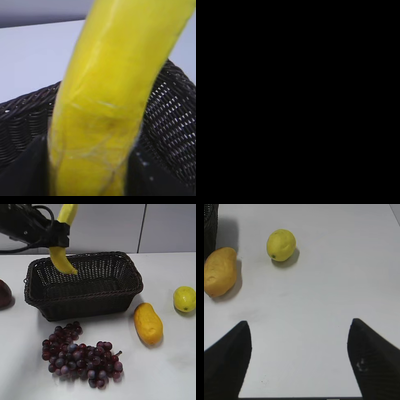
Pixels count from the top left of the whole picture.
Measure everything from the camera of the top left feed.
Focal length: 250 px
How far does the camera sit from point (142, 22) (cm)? 8.5 cm
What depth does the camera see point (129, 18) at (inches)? 3.3 in
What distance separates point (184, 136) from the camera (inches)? 10.9 in
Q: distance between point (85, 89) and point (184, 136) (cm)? 21.6 cm
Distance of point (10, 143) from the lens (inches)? 10.7 in
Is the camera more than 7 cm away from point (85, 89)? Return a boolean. true
